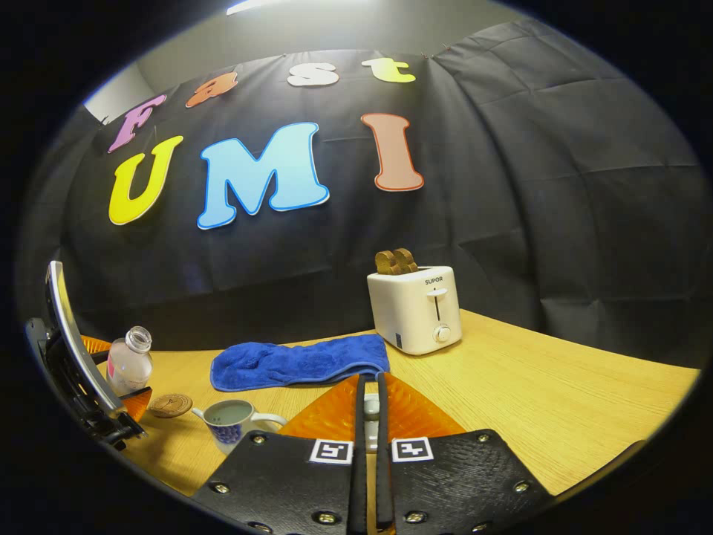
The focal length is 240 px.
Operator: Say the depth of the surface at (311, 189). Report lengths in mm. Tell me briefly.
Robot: The estimated depth of the surface at (311, 189) from the camera is 592 mm.
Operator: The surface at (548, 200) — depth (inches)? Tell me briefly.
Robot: The surface at (548, 200) has a depth from the camera of 17.2 in.
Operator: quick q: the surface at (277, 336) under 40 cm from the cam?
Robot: No.
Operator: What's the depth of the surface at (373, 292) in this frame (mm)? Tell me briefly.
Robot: The surface at (373, 292) appears at a camera distance of 541 mm.
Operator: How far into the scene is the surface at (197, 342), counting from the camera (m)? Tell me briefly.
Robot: From the lens, the surface at (197, 342) is about 0.540 m away.
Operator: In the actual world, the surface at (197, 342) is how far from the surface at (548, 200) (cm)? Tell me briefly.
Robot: The distance of the surface at (197, 342) from the surface at (548, 200) is about 106.3 cm.
